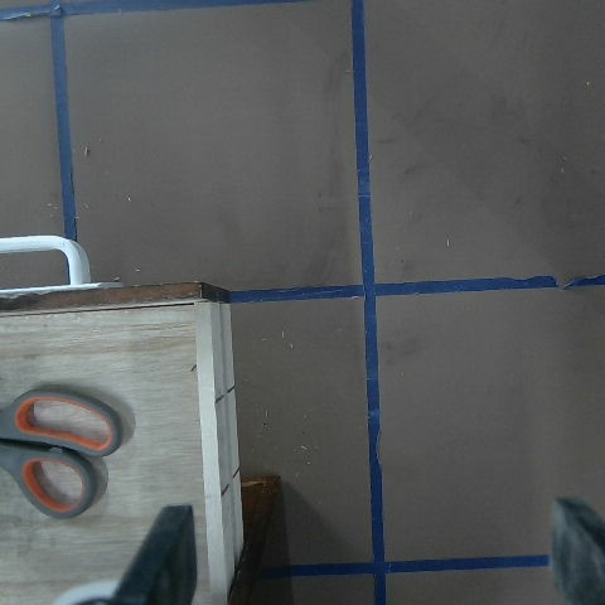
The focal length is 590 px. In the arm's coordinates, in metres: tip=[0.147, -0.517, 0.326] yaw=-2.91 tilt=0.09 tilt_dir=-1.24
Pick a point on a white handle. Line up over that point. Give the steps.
White handle: pixel (74, 252)
Where the gripper would land: (347, 368)
Gap right in the picture ≈ -0.157 m
Gap up in the picture ≈ 0.088 m
Picture right, in the arm's axes = (cos(yaw), sin(yaw)) = (cos(-2.91), sin(-2.91)) = (-0.973, -0.230)
Picture up, in the arm's axes = (-sin(yaw), cos(yaw)) = (0.230, -0.973)
Move = gap right × picture right + gap up × picture up = -0.157 × (-0.973, -0.230) + 0.088 × (0.230, -0.973) = (0.173, -0.050) m
Goal = tip + move = (0.147, -0.517) + (0.173, -0.050) = (0.320, -0.567) m
Length of the move = √(0.173² + (-0.050)²) = 0.180 m
Already lined up (within 0.02 m)? 0.180 ≥ 0.02, so no
